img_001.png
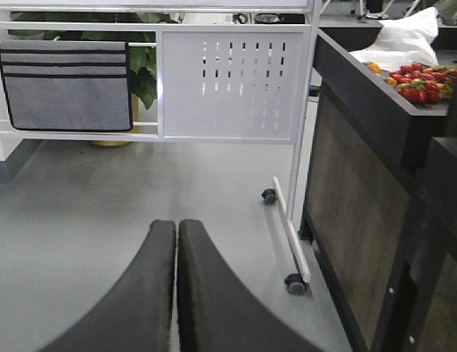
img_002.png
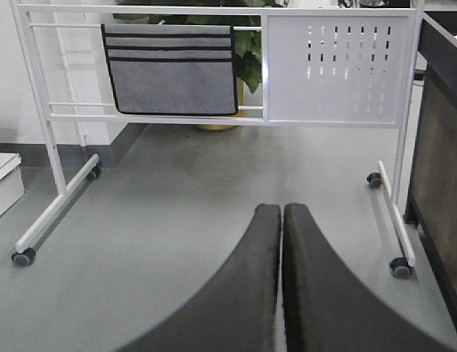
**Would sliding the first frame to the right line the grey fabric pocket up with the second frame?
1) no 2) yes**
2)

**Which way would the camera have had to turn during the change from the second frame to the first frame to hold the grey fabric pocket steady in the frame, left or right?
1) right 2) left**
2)

